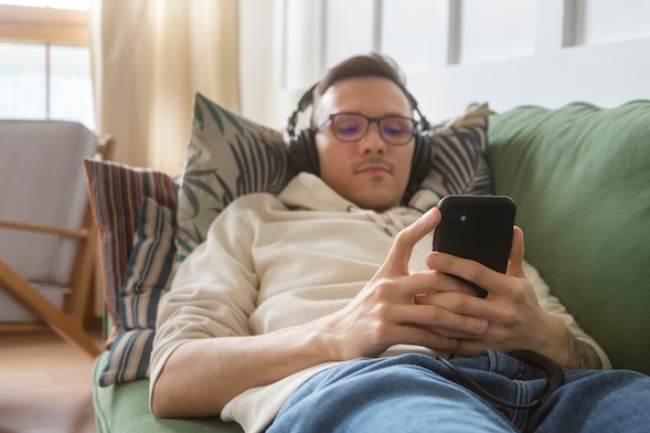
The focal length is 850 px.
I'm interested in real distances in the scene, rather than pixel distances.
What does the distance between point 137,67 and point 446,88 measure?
60.4 inches

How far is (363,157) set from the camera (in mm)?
1572

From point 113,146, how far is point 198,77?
0.58 metres

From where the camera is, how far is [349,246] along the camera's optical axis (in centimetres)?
140

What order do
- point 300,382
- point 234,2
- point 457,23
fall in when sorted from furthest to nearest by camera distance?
point 234,2 → point 457,23 → point 300,382

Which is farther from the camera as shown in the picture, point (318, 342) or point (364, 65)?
point (364, 65)

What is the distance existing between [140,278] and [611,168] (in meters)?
0.89

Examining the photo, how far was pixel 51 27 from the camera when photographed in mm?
3656

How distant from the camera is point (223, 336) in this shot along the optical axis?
1258 mm

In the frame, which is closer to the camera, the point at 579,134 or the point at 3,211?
the point at 579,134

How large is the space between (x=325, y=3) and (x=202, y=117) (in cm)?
166

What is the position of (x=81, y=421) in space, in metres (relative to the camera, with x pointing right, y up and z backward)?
(-0.70, -0.59, -2.44)

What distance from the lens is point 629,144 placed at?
127cm

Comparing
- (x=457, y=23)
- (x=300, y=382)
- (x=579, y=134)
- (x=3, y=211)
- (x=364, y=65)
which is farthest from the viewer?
(x=3, y=211)

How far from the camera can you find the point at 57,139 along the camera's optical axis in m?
2.90

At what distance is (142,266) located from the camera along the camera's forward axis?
1.66m

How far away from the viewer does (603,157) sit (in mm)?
1311

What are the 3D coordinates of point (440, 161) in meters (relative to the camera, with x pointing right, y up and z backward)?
(0.23, 0.11, -1.71)

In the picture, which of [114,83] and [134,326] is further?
[114,83]

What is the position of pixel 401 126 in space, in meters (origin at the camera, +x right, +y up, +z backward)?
(0.14, 0.17, -1.61)

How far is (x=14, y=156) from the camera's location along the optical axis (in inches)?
115

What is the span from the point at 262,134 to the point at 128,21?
1.80 meters

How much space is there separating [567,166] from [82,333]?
1.74 metres
